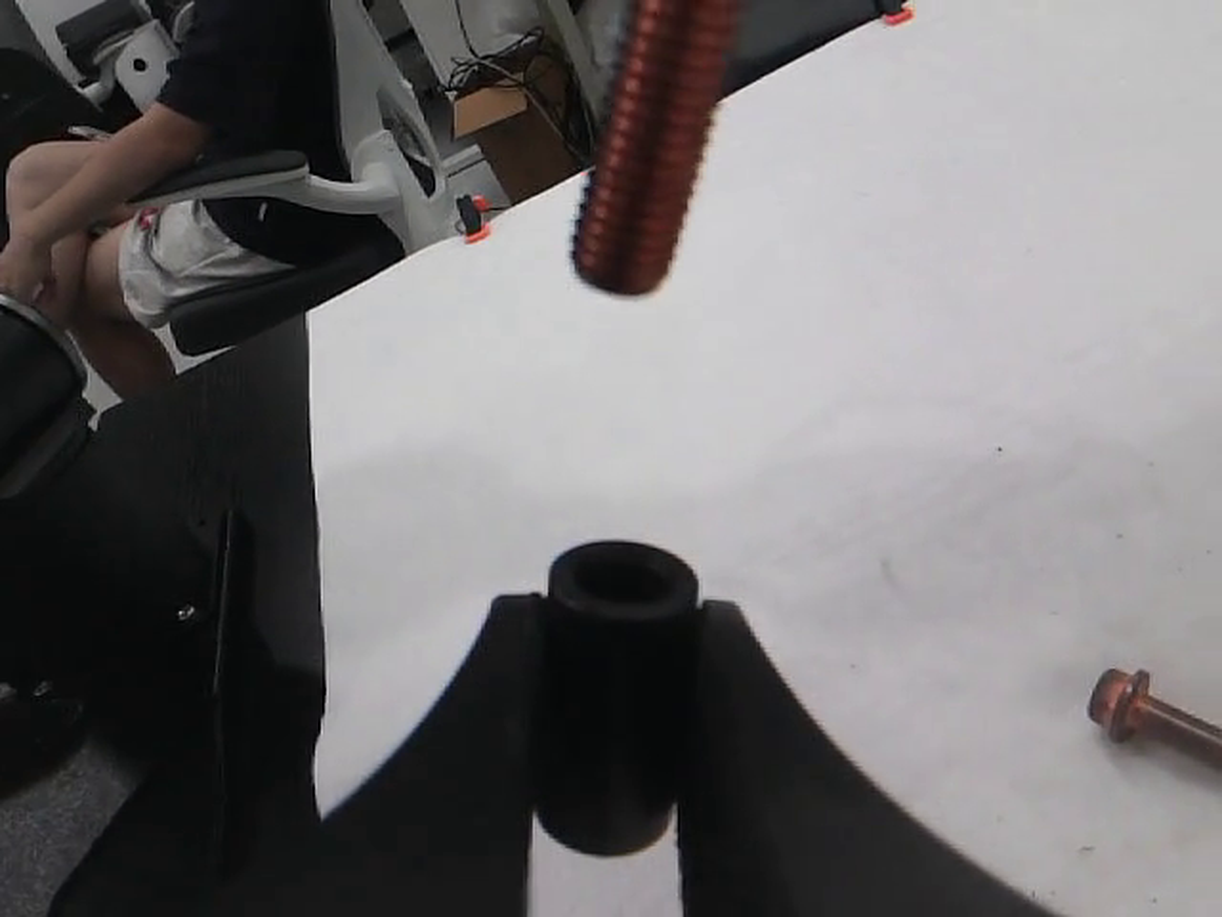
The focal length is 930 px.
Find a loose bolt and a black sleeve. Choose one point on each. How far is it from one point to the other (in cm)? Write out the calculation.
Loose bolt: pixel (1146, 713), depth ~ 23.8 cm
Black sleeve: pixel (615, 717), depth ~ 10.4 cm
Difference in the image plane ~ 13.9 cm
Depth difference = 23.8 - 10.4 = 13.4 cm
Straight-line distance = sqrt(difference in the image plane**2 + depth difference**2) = sqrt(13.9**2 + 13.4**2) = 19.3 cm
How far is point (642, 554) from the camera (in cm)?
11.8
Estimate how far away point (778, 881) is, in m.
0.066
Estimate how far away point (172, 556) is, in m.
0.431
